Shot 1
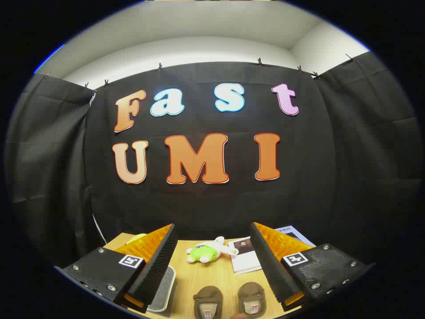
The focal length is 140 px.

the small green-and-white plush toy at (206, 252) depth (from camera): 0.45m.
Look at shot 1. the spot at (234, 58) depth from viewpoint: 0.86m.
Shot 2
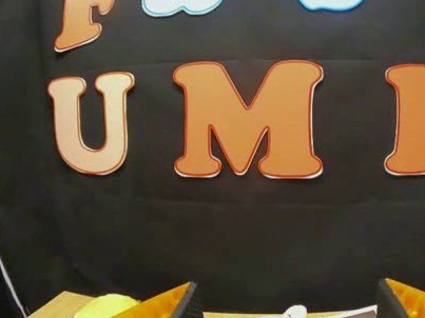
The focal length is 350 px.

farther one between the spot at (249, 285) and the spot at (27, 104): The spot at (27, 104).
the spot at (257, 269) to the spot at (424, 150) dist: 0.54m.
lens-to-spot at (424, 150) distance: 0.71m.
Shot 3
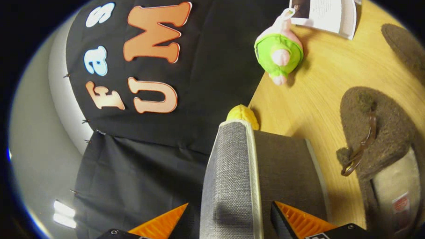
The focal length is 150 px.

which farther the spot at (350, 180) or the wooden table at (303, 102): The wooden table at (303, 102).
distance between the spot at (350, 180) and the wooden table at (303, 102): 0.22m.
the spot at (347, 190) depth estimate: 0.11m.
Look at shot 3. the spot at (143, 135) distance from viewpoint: 1.13m.
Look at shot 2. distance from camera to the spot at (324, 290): 0.79m.
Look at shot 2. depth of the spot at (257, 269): 0.83m.
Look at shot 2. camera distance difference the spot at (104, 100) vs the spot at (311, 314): 0.16m.
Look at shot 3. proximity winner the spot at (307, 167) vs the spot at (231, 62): The spot at (307, 167).
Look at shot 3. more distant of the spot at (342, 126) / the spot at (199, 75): The spot at (199, 75).
